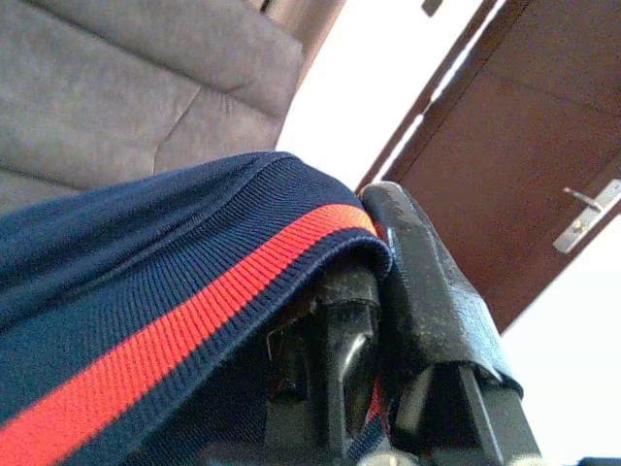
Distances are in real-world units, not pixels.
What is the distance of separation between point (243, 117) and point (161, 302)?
3.058 ft

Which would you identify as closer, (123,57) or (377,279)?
(377,279)

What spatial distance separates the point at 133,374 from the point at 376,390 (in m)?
0.04

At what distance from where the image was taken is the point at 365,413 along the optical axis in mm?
61

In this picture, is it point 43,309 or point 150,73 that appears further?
point 150,73

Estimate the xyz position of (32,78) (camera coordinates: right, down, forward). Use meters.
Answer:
(-0.483, -0.259, 0.681)

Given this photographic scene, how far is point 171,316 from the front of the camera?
0.07m

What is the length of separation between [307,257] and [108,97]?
84.0 centimetres

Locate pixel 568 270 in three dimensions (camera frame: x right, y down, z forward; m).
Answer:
(0.806, 0.134, 1.223)

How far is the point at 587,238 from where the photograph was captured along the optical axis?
3.803 ft

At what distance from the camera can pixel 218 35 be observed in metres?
0.85

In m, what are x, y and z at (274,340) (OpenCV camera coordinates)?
(-0.005, 0.017, 0.058)

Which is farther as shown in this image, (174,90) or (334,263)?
(174,90)

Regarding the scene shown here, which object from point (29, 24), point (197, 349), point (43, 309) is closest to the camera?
point (197, 349)

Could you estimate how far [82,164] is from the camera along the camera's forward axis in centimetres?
75.3

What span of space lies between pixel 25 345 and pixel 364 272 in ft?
0.22

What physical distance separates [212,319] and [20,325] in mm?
51

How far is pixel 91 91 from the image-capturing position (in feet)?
2.43

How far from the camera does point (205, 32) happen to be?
32.90 inches

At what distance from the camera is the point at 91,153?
75.8 cm

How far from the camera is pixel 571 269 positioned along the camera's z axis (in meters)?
1.22

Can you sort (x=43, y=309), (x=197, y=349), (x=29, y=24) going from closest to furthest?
(x=197, y=349), (x=43, y=309), (x=29, y=24)

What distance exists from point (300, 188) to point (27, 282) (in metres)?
0.07
